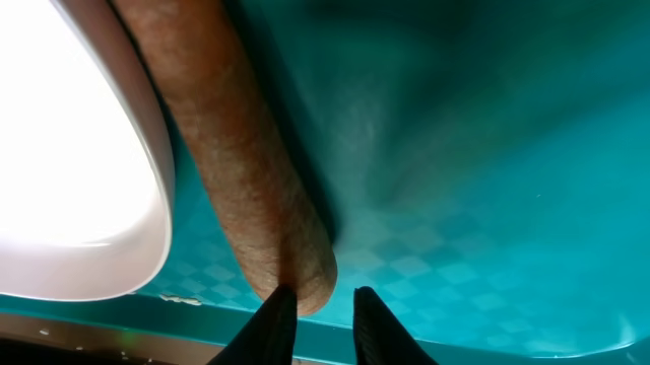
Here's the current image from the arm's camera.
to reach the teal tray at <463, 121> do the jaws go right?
Yep
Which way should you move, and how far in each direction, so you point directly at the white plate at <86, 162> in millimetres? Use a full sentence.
The horizontal and vertical correction to target the white plate at <86, 162> is 75 mm to the left and 32 mm up.
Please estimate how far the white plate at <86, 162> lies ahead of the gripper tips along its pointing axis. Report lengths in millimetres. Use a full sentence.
To be level with the white plate at <86, 162>, the gripper must still advance 25 mm.
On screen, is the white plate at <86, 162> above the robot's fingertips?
Yep.
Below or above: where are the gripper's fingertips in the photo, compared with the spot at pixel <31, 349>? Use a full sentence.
In the photo, the gripper's fingertips are above the spot at pixel <31, 349>.
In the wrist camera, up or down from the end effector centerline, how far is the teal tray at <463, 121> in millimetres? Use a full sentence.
The up/down move of the end effector in its own frame that lines it up with the teal tray at <463, 121> is 51 mm up.
